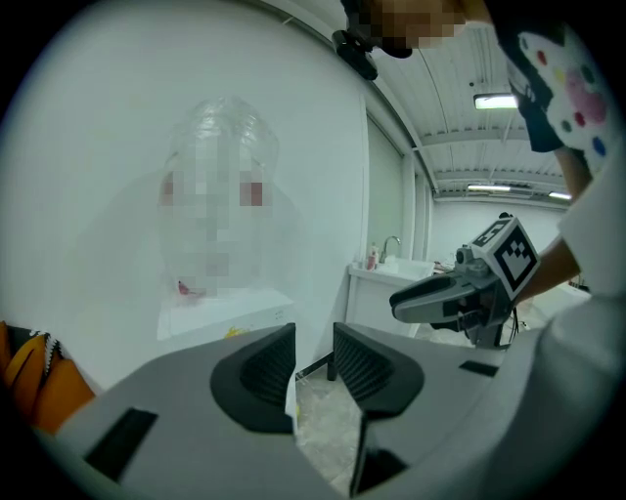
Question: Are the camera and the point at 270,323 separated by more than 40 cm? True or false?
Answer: false

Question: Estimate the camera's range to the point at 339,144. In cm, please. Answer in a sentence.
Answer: Along the camera's viewing axis, the point at 339,144 is 84.9 cm out.

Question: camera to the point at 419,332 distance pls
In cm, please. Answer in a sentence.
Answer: From where the picture was taken, the point at 419,332 is about 134.5 cm away.

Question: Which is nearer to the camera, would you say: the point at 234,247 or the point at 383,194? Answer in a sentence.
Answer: Of the point at 383,194 and the point at 234,247, the one nearer the lens is the point at 234,247.

